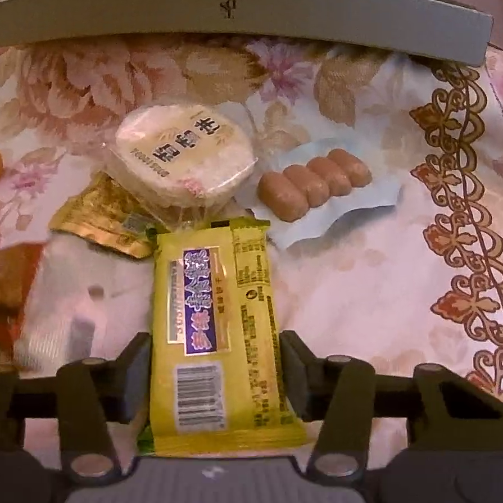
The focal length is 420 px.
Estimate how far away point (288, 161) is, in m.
0.240
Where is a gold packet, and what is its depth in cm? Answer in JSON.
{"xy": [105, 219], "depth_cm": 21.5}
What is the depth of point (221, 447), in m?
0.117
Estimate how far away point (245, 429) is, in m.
0.119
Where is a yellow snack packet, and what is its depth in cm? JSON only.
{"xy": [220, 331], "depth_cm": 13.9}
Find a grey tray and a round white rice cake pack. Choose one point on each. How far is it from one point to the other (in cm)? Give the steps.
Grey tray: at (240, 17), depth ≈ 22.2 cm
Round white rice cake pack: at (184, 154), depth ≈ 20.3 cm
Gap in the image plane ≈ 9.6 cm
Depth gap = 22.2 - 20.3 = 1.9 cm
Straight-line distance = √(gap in the image plane² + depth gap²) = √(9.6² + 1.9²) = 9.8 cm
